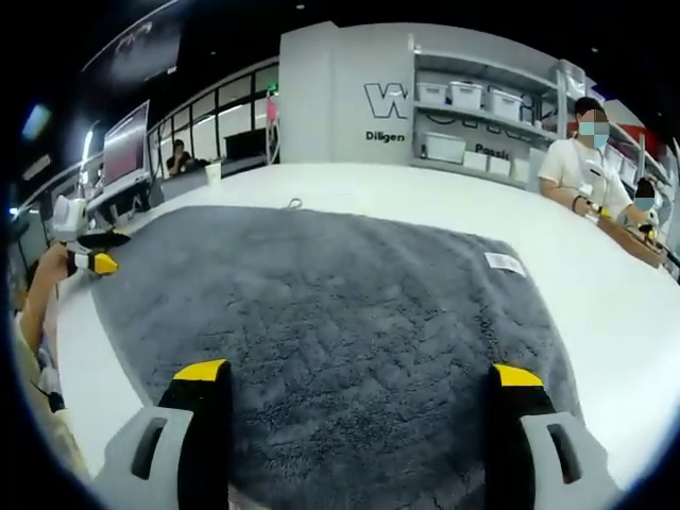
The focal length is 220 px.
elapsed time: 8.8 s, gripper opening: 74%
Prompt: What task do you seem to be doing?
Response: Spreading out or folding a towel

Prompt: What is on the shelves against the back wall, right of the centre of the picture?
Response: They hold white storage bins.

Prompt: From this vantage point, how far off is the towel at column 340, row 320? Give it in metres. A rough figure will do.
Response: 0.15 metres.

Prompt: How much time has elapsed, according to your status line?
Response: The elapsed time is 8.8 s.

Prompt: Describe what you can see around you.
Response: A grey plush cloth with a white label is spread over a white table, with two yellow-tipped gripper jaws in front of it. Behind the table are shelves with white bins and a wall with large lettering. A person in a light shirt stands on the right, and another person sits in the background on the left.

Prompt: The small white label at column 504, row 262 nearer to the lens than point column 522, row 143? Reply YES or NO.
Response: YES.

